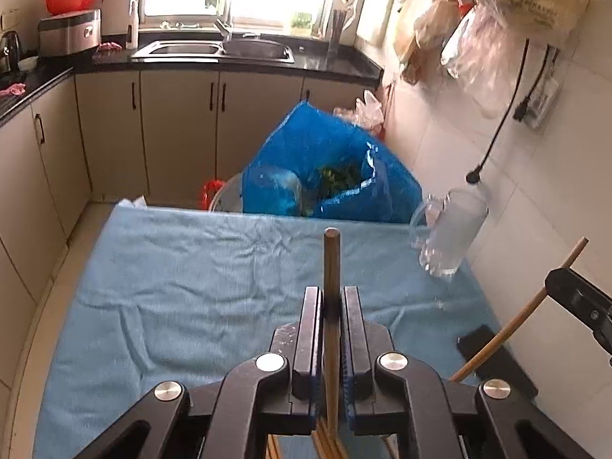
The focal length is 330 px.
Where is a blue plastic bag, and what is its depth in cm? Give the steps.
Location: (281, 179)
Opposite edges: (256, 156), (405, 166)
Span in pixels = sqrt((405 - 256)^2 + (166 - 156)^2) = 149 px
True span ≈ 38.9 cm
Distance from the camera = focal length * true span / span in pixels = 330 * 38.9 / 149 = 86.2 cm
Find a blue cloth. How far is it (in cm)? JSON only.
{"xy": [179, 296], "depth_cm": 43.9}
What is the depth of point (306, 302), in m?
0.11
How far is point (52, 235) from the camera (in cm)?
106.2
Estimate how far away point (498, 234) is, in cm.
69.8
